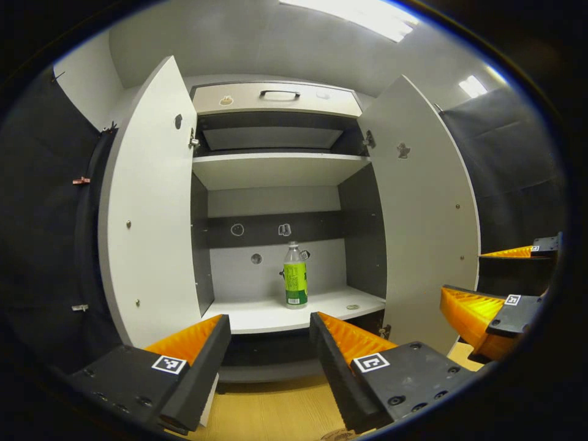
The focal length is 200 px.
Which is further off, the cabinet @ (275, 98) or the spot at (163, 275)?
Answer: The cabinet @ (275, 98).
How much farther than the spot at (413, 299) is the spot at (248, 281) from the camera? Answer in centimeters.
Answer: 28.6 cm.
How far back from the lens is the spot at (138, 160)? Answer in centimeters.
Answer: 17.0 cm.
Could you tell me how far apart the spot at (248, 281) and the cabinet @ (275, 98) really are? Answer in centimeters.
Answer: 67.5 cm.
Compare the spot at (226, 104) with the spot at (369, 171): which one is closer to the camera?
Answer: The spot at (226, 104).
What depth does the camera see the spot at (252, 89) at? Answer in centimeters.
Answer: 45.3 cm.
